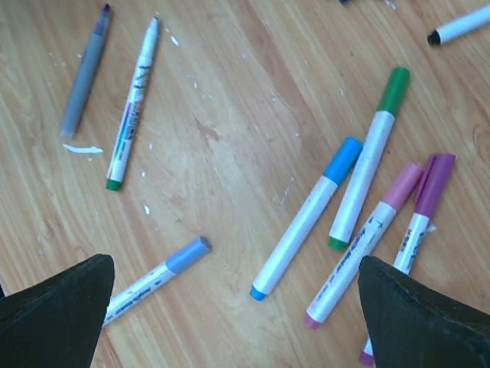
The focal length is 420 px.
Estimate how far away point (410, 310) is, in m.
0.10
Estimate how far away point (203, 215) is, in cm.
29.4
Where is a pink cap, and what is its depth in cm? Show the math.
Position in the image: (402, 185)
Endpoints: (390, 205), (417, 164)
Size in the image = sqrt((417 - 390)^2 + (205 - 164)^2) = 49 px
Actual size ≈ 3.0 cm
Distance from the camera = focal length * actual size / size in the image = 420 * 3.0 / 49 = 25.7 cm
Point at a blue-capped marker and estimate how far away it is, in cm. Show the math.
Position in the image: (336, 171)
Endpoints: (254, 299), (356, 139)
Size in the image = sqrt((356 - 254)^2 + (299 - 139)^2) = 190 px
Actual size ≈ 12.2 cm
Distance from the camera = focal length * actual size / size in the image = 420 * 12.2 / 190 = 27.0 cm
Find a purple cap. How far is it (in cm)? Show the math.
Position in the image: (441, 162)
Endpoints: (420, 213), (444, 153)
Size in the image = sqrt((444 - 420)^2 + (213 - 153)^2) = 65 px
Actual size ≈ 3.9 cm
Distance from the camera = focal length * actual size / size in the image = 420 * 3.9 / 65 = 25.2 cm
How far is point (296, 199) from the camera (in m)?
0.28
